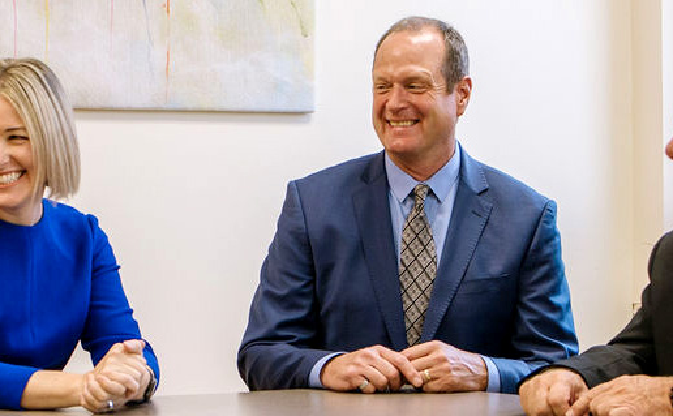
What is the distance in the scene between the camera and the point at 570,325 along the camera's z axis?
9.73 feet

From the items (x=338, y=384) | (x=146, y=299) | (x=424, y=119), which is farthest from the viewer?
(x=146, y=299)

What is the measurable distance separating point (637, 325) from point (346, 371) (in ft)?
1.99

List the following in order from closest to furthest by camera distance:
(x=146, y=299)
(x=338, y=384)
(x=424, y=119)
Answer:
(x=338, y=384) → (x=424, y=119) → (x=146, y=299)

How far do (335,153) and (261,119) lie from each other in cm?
27

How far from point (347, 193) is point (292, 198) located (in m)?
0.14

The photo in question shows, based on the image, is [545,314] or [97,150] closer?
[545,314]

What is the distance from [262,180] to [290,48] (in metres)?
0.42

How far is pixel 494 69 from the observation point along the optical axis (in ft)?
13.2

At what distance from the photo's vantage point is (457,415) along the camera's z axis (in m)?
2.14

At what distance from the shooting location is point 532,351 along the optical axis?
9.35 feet

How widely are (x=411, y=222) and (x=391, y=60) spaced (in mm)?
429

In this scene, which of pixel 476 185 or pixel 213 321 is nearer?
pixel 476 185

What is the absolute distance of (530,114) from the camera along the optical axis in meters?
4.05

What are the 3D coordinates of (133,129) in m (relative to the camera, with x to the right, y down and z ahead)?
(-0.61, -0.24, 3.51)

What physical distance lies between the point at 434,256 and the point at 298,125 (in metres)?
0.98

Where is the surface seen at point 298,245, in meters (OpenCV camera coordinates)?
(-0.10, 0.09, 2.93)

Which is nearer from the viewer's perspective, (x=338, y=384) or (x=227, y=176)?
(x=338, y=384)

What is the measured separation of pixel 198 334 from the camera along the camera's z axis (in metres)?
3.62

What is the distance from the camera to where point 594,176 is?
413 centimetres

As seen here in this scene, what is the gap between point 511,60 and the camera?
4030 millimetres

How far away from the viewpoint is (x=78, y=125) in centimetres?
343

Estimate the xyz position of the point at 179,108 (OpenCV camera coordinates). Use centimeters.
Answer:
(-48, -30, 353)
